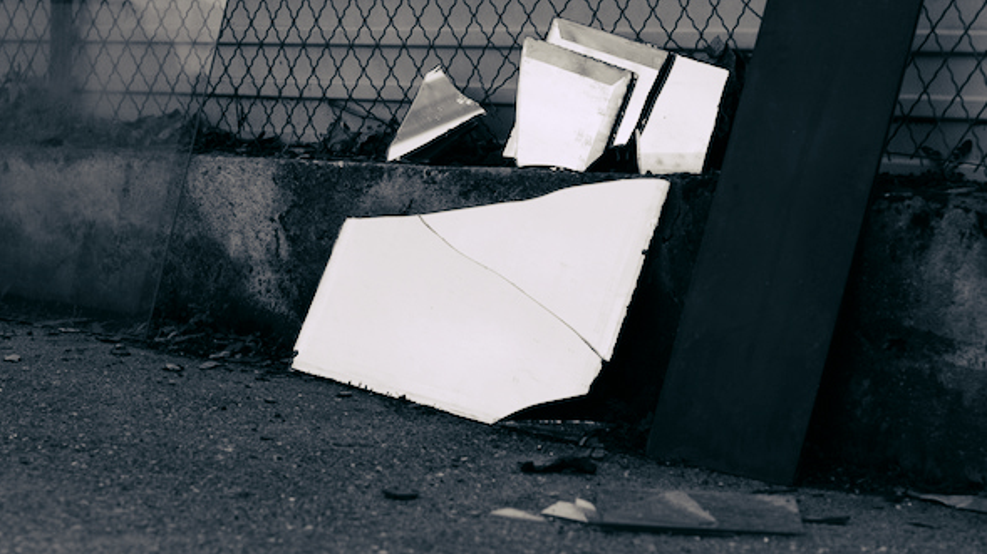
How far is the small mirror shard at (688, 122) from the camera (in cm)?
332.2
